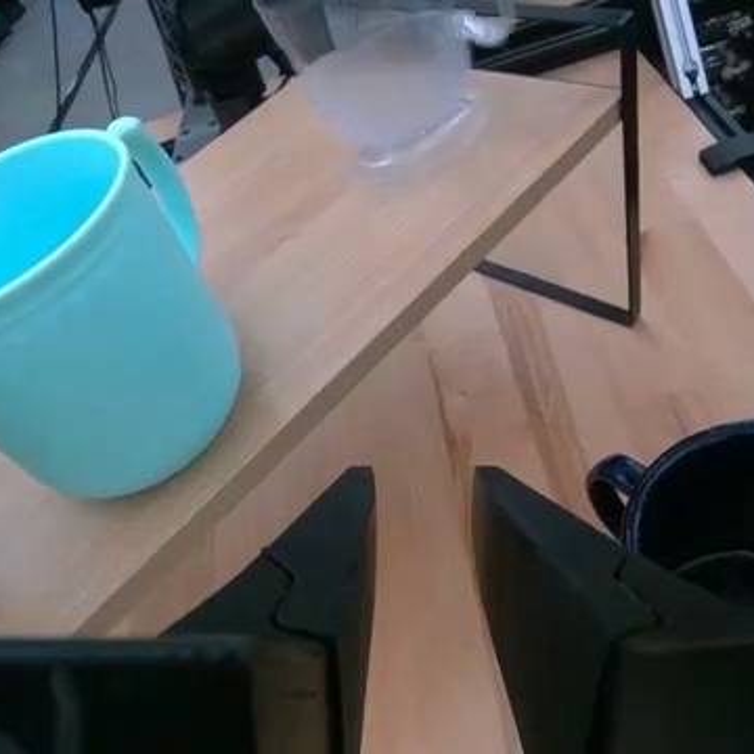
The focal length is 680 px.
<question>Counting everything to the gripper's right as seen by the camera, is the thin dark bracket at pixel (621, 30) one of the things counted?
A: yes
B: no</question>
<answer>A</answer>
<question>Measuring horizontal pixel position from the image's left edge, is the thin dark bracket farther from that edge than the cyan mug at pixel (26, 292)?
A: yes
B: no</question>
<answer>A</answer>
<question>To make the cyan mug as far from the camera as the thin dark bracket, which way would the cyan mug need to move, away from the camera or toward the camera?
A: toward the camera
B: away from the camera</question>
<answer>B</answer>
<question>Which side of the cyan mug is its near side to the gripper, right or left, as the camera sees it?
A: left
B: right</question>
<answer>B</answer>
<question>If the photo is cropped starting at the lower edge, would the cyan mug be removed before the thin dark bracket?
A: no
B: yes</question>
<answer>B</answer>
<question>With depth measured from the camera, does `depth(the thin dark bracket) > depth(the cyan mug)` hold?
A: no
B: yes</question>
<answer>B</answer>
